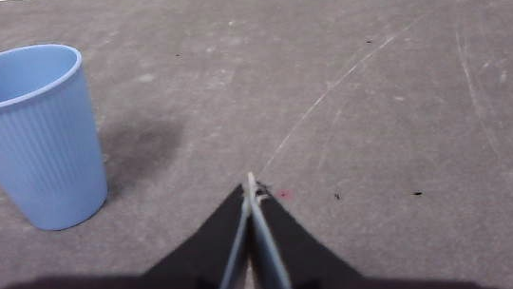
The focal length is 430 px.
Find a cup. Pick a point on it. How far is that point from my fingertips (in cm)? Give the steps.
Where the fingertips would meet: pixel (250, 194), depth ≈ 13.4 cm
Cup: pixel (29, 134), depth ≈ 24.4 cm
Forward = object depth - fingertip depth = 24.4 - 13.4 = 11.0 cm
Right of the fingertips ≈ -12.5 cm
Down from the fingertips ≈ -1.3 cm
Distance = sqrt(forward^2 + right^2 + down^2) = sqrt(11.0^2 + (-12.5)^2 + (-1.3)^2) = 16.7 cm
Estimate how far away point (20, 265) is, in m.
0.27
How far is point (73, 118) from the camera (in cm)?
26.2
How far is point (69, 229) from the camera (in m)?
0.29
